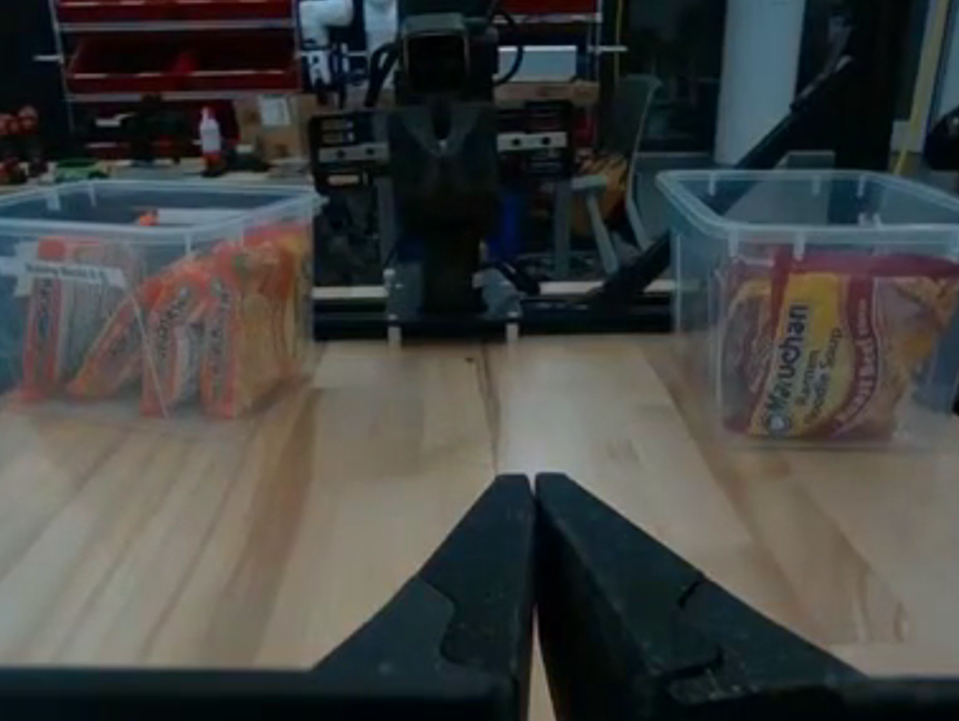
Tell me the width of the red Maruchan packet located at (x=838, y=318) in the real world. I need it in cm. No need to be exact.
13 centimeters
